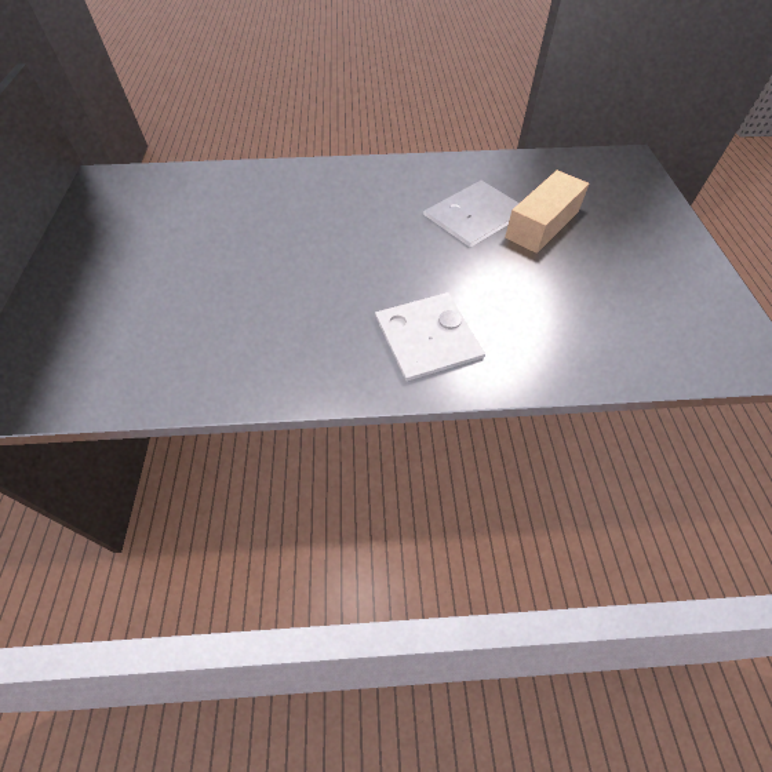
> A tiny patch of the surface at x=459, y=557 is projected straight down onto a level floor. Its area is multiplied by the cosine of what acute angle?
0 degrees.
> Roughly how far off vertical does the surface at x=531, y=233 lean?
0 degrees.
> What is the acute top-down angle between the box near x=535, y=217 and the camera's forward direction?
41 degrees.
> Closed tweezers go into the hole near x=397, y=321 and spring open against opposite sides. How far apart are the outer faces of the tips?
3 cm.
